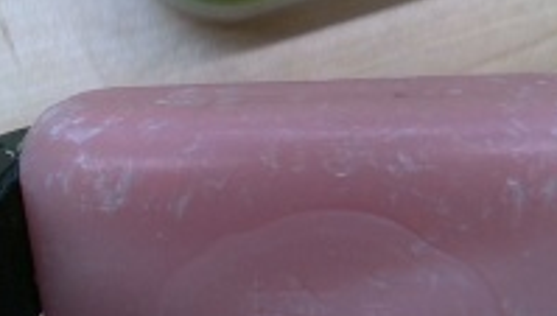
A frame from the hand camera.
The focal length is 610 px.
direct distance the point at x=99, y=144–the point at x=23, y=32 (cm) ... 8.8
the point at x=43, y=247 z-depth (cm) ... 7.9
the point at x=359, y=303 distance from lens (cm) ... 7.7
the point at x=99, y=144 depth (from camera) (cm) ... 7.4
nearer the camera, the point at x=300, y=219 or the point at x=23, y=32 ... point at x=300, y=219
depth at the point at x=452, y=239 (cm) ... 7.4
